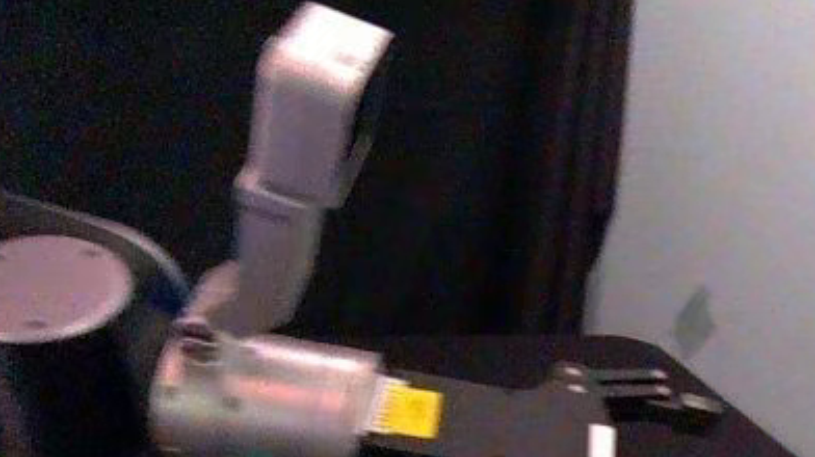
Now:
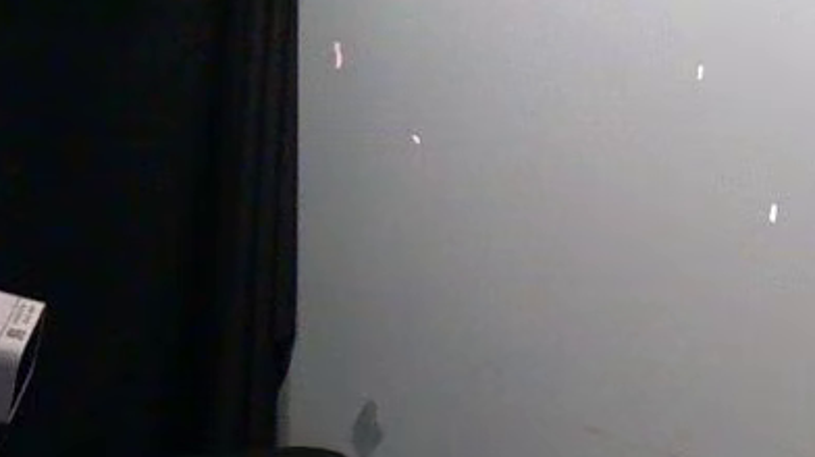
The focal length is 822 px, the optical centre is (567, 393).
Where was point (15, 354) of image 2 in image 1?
[347, 89]
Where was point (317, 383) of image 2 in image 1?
[636, 265]
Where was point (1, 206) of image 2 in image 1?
hidden
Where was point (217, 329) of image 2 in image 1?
[533, 198]
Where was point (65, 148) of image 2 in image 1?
out of view
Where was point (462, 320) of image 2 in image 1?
out of view
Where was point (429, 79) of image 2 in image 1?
out of view
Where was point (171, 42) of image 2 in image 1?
out of view
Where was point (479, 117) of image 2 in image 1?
out of view
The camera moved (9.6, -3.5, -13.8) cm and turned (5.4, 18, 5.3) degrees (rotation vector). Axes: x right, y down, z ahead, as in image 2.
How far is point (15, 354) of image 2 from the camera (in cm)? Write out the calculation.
Match in image 1: (347, 89)
Lens distortion: small
Corrected for the turn = (347, 89) rotated by (-5.4, -18, -5.3) degrees = (18, 172)
Shift in y = 172 − 354 = -182 px
Pixels from centre = 172 − 393 = -221 px
Depth = (focal length × move down − pixels from centre × move ahead) ÷ shift = (822 × (-3.5) − (-221) × (-13.8)) ÷ (-182) = (-2877 − 3049.8) ÷ (-182) = -5926.8 ÷ (-182) = 32.6 cm
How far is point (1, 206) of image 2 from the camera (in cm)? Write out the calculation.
Match in image 1: hidden, so can't triangulate
Depth ≈ 84.9 cm
